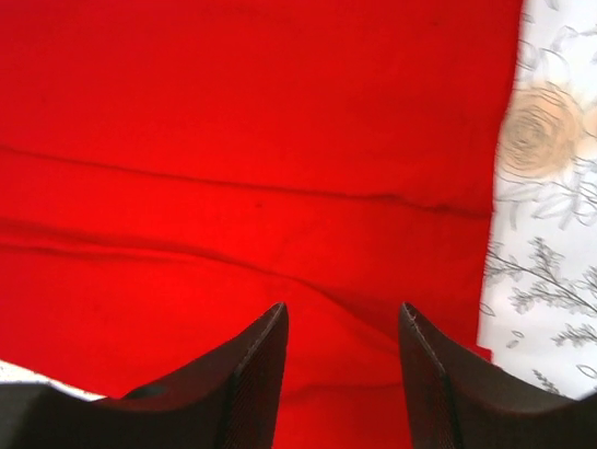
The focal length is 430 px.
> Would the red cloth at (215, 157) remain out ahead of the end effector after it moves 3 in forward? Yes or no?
yes
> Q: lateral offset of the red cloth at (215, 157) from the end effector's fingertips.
left 2.7 in
